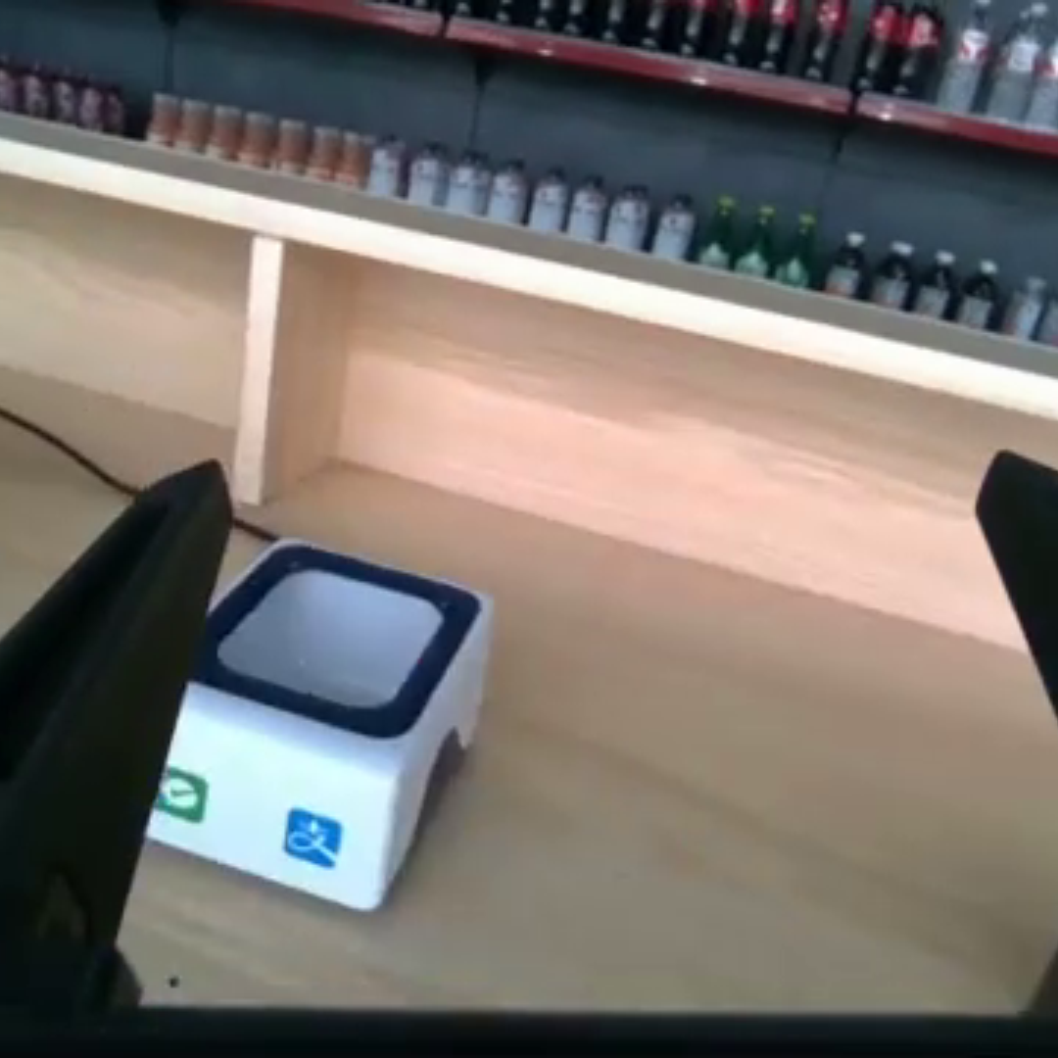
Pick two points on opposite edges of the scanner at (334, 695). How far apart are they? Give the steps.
Actual size ~ 12.5 cm
Endpoints: (282, 883), (371, 566)
Apparent size = sqrt((371 - 282)**2 + (883 - 566)**2) = 329 px
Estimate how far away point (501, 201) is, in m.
2.016
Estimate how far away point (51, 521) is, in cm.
50.8
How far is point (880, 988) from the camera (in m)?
0.332
